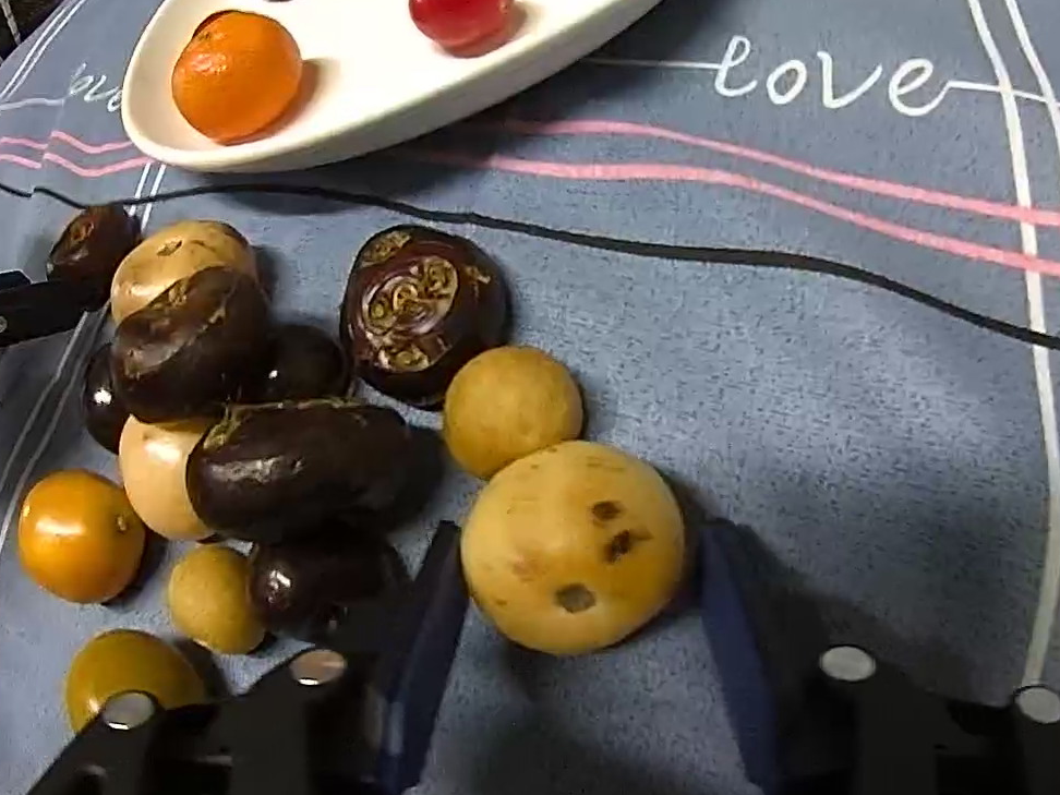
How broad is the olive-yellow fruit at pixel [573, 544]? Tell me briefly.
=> Something like 3.8cm.
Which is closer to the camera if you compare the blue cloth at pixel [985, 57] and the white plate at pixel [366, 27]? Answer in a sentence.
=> The blue cloth is nearer.
